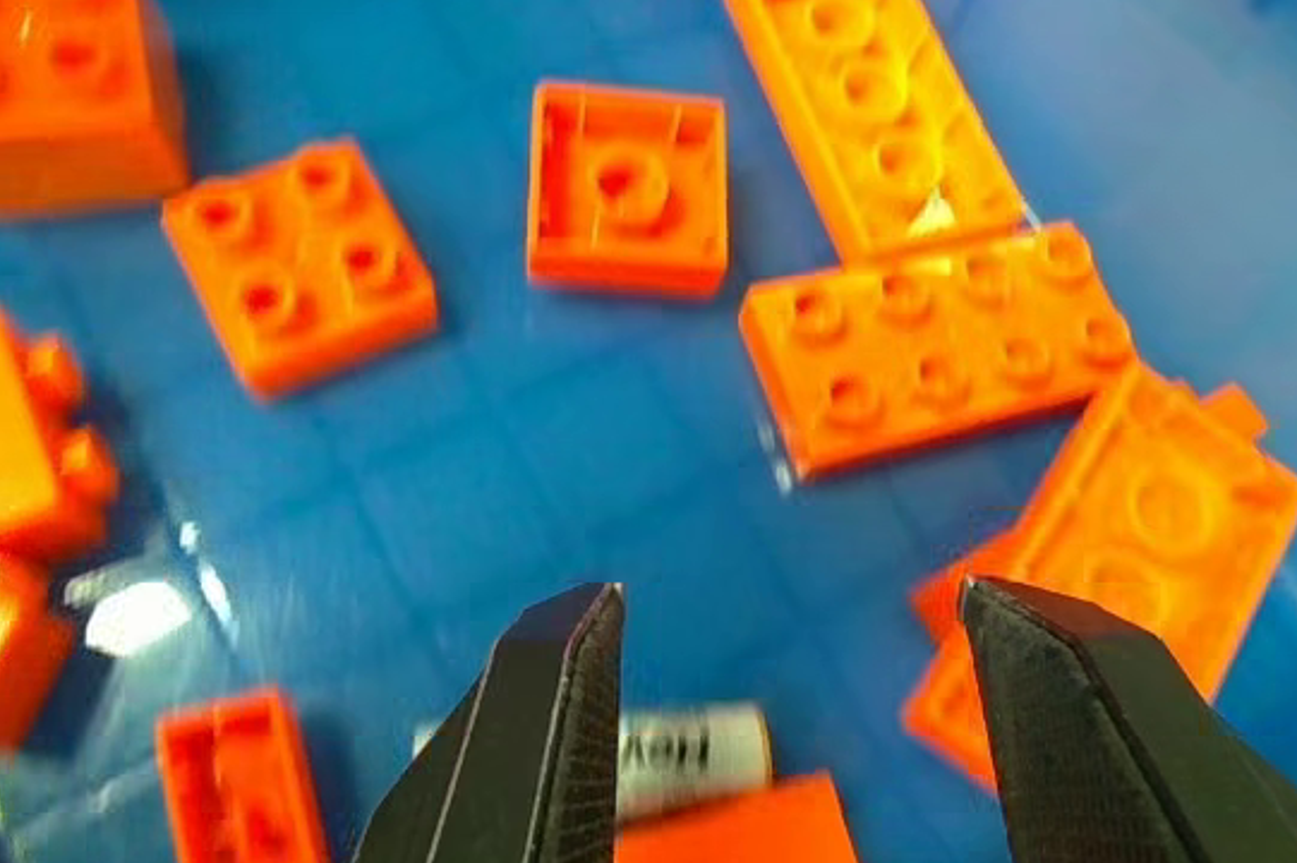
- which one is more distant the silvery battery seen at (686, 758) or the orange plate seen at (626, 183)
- the orange plate
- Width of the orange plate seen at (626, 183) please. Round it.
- ~3 cm
